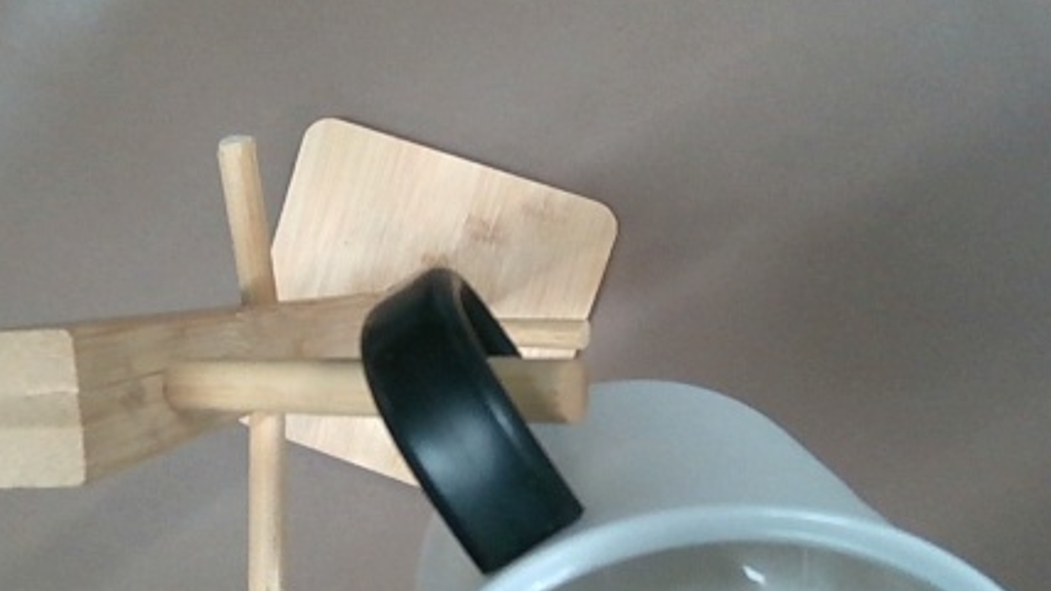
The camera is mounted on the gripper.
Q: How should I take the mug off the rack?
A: Hold it by the handle and slide it gently off the end of the peg.
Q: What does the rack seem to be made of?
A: It seems to be made of light wood, possibly bamboo.
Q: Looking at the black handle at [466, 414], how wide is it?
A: 1.6 cm
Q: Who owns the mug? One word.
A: Unknown
